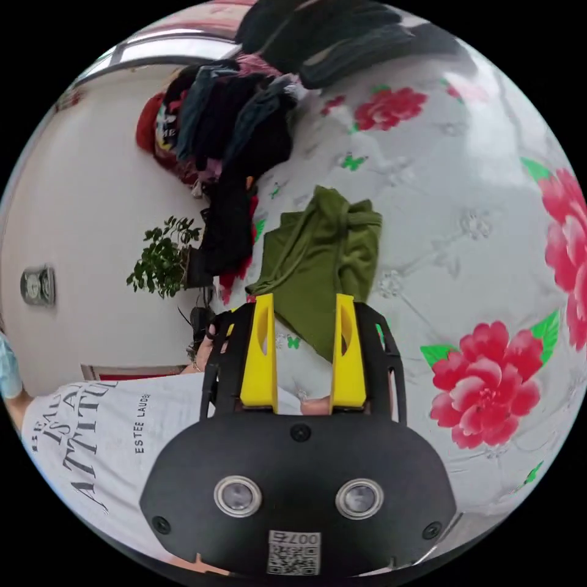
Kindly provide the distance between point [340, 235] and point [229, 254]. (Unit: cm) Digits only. 45.5
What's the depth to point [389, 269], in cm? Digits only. 22.6
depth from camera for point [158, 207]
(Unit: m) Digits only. 1.084
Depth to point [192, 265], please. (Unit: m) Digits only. 0.849
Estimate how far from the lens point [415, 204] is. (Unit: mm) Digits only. 189
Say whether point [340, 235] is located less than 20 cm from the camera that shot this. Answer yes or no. no
